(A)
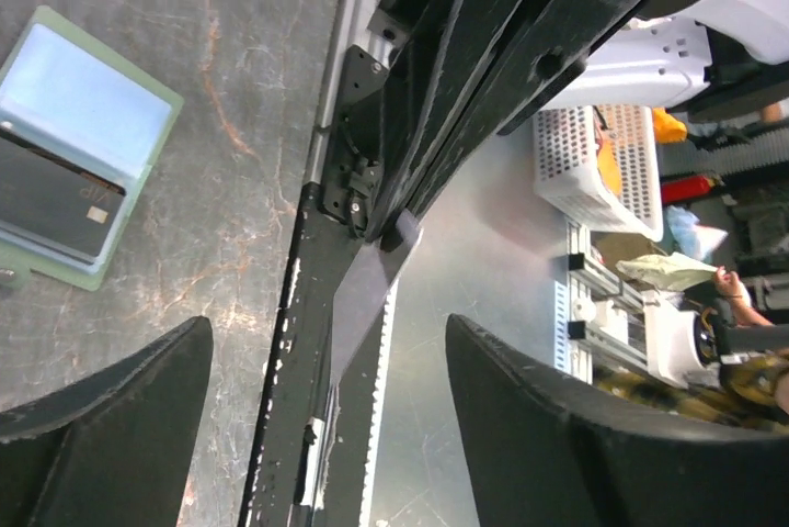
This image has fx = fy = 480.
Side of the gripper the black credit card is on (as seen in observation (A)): left
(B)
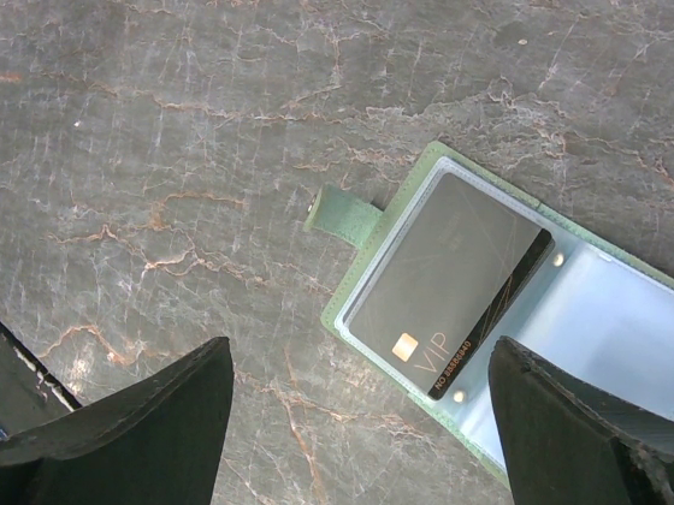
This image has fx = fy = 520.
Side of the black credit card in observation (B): right.
